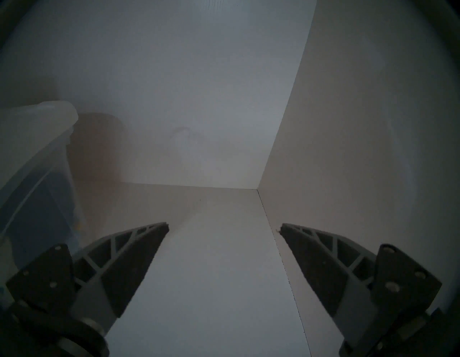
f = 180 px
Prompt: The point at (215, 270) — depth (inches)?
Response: It's roughly 11.9 in from the lens.

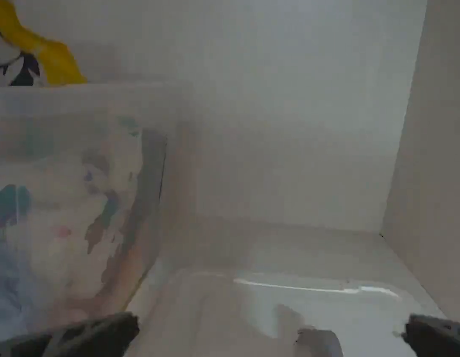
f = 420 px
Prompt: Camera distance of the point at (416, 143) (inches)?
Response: Roughly 24.4 in.

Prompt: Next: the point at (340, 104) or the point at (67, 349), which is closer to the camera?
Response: The point at (67, 349) is closer.

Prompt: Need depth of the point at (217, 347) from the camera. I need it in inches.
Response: 14.3 in from the camera.

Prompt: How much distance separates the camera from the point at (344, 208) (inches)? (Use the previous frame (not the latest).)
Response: Maybe 8.3 in.

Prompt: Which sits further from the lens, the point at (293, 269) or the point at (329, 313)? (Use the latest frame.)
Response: It's the point at (293, 269).

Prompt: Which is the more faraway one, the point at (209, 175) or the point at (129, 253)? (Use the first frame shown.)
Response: Looks like the point at (209, 175).

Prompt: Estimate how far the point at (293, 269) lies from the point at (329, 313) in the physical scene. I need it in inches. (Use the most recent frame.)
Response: Close to 4.4 in.

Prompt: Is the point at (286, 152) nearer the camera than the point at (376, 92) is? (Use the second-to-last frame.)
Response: no

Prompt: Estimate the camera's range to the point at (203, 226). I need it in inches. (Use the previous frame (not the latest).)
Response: The depth is 14.9 in.

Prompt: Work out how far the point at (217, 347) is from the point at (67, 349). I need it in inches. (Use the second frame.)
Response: 12.1 in or so.

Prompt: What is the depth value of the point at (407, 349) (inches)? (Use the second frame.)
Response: Around 15.0 in.

